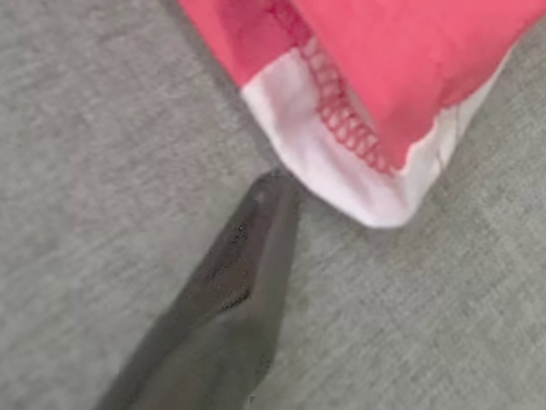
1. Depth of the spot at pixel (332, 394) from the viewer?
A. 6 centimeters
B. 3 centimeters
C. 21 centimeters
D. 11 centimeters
D.
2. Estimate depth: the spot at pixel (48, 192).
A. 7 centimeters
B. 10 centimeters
B.
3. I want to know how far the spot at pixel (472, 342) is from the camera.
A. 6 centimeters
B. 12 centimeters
B.
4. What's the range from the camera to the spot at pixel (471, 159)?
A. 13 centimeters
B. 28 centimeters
A.
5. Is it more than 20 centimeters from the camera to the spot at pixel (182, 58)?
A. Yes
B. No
B.
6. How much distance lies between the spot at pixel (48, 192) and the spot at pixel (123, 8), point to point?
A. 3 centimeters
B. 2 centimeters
A.
